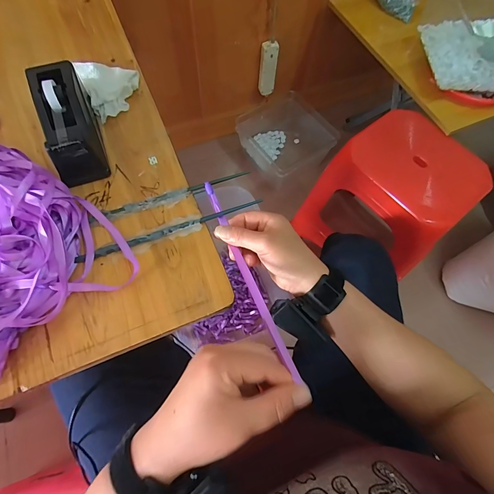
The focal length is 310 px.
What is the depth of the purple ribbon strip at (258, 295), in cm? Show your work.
Opposite edges: (205, 183), (298, 383)
Actual span ≈ 24.2 cm
Apparent span = √((298 − 205)² + (383 − 183)²) = 221 px
Depth = focal length × actual span ÷ apparent span = 310 × 24.2 ÷ 221 = 33.9 cm
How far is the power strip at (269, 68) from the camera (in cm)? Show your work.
Opposite edges: (271, 40), (266, 96)
Actual span ≈ 20.6 cm
Apparent span = √((271 − 266)² + (96 − 40)²) = 56 px
Depth = focal length × actual span ÷ apparent span = 310 × 20.6 ÷ 56 = 114.0 cm
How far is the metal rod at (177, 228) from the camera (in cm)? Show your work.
Opposite edges: (75, 259), (262, 201)
Actual span ≈ 24.2 cm
Apparent span = √((262 − 75)² + (259 − 201)²) = 196 px
Depth = focal length × actual span ÷ apparent span = 310 × 24.2 ÷ 196 = 38.3 cm
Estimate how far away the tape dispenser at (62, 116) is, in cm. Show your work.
Opposite edges: (51, 63), (86, 183)
Actual span ≈ 16.3 cm
Apparent span = √((86 − 51)² + (183 − 63)²) = 125 px
Depth = focal length × actual span ÷ apparent span = 310 × 16.3 ÷ 125 = 40.4 cm
